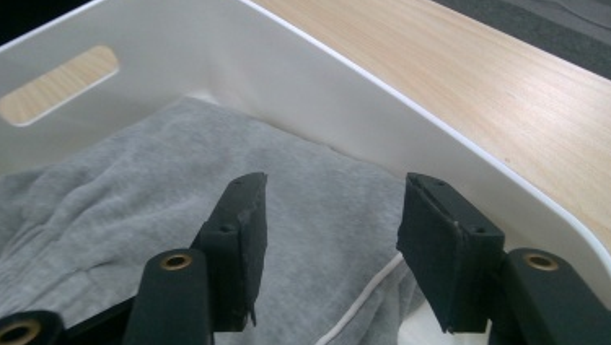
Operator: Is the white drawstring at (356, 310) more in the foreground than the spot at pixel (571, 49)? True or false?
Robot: true
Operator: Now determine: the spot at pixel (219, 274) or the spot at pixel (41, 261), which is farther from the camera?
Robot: spot at pixel (41, 261)
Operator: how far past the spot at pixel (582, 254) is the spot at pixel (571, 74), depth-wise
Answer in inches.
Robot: 6.4
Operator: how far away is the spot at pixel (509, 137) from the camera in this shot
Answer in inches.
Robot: 9.8
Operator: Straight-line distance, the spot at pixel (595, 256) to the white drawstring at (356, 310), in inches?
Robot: 3.1
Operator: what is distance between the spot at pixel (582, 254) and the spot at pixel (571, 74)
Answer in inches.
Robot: 8.9
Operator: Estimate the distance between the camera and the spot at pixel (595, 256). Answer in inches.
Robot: 4.3
